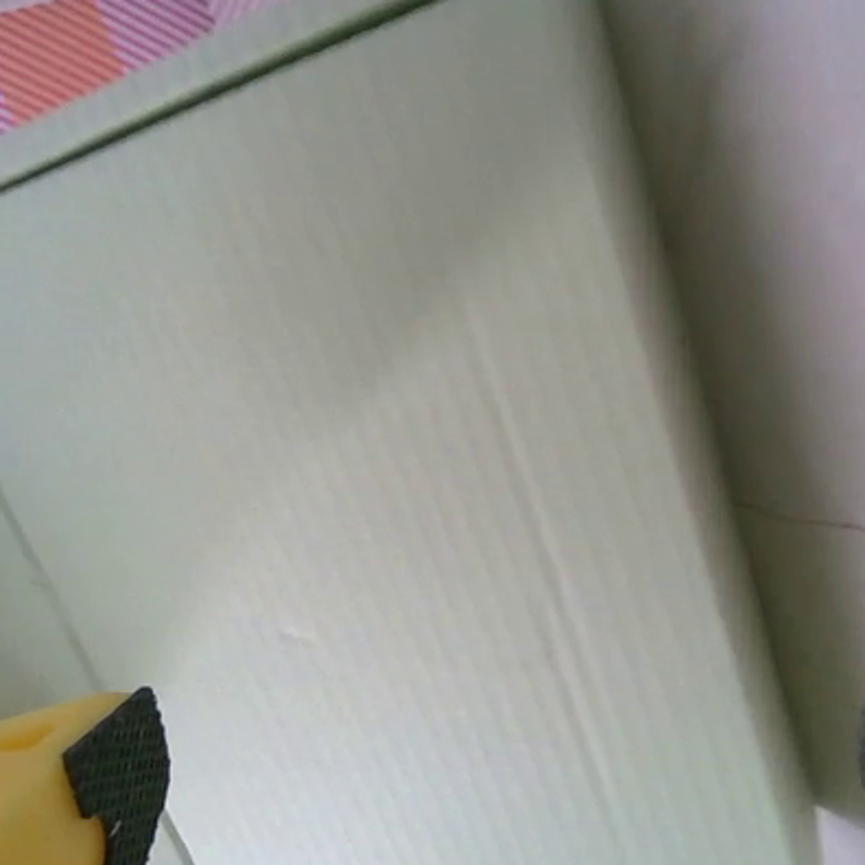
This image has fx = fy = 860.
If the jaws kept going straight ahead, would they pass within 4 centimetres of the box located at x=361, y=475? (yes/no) Yes
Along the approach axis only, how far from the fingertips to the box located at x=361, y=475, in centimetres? About 3.6 centimetres.
